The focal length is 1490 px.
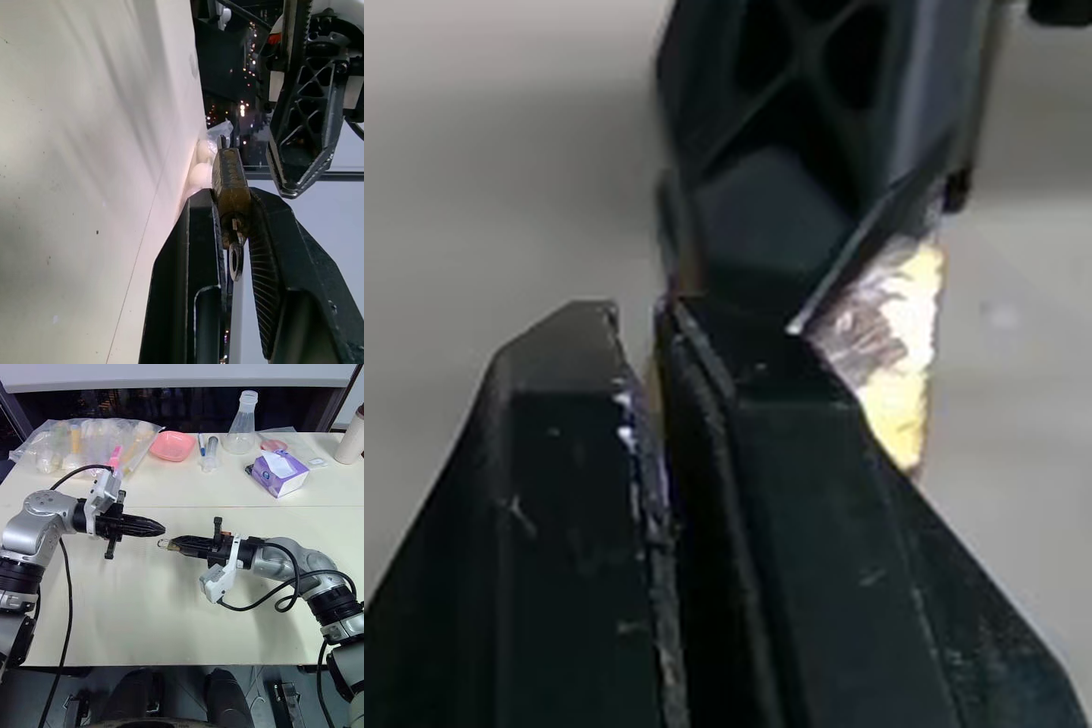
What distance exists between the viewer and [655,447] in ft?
0.266

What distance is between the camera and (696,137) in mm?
126

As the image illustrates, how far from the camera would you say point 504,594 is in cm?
6.6

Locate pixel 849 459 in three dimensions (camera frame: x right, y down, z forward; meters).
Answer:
(0.006, 0.005, 0.077)

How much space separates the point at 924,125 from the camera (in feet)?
0.414

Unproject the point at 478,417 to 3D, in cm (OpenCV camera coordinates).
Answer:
(-1.4, 0.3, 7.9)

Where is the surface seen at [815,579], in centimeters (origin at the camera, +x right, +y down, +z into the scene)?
(0.4, 1.0, 7.0)

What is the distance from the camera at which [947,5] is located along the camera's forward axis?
0.136 metres

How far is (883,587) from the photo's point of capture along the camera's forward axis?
0.070 meters

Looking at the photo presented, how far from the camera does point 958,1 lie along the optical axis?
138 millimetres

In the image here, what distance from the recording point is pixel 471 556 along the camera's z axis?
7.0 cm

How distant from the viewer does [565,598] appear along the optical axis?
67 millimetres
